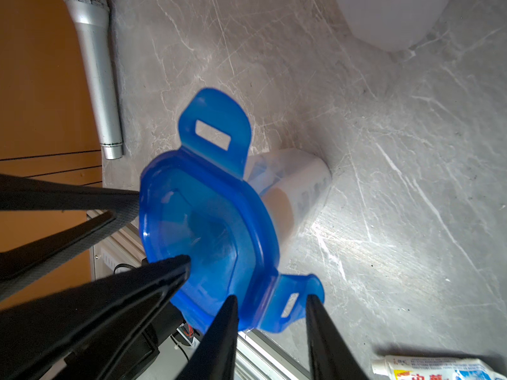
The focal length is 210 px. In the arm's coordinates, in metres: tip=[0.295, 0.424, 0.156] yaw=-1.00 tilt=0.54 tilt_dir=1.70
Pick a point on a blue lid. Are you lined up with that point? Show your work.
Blue lid: at (203, 215)
Spot straight below the gripper: (273, 306)
Offset right in the image ~ -0.031 m
Offset up in the image ~ 0.037 m
Image right, in the arm's axes = (cos(yaw), sin(yaw)) = (cos(-1.00), sin(-1.00)) = (0.540, -0.841)
Image up, in the arm's axes = (-sin(yaw), cos(yaw)) = (0.841, 0.540)
Move = offset right * image right + offset up * image up = -0.031 * (0.540, -0.841) + 0.037 * (0.841, 0.540) = (0.014, 0.046) m
Goal = tip + move = (0.295, 0.424) + (0.014, 0.046) = (0.309, 0.470) m
Distance to move = sqrt(0.014**2 + 0.046**2) = 0.048 m
Lined up (within 0.02 m)? 0.048 >= 0.02, so no
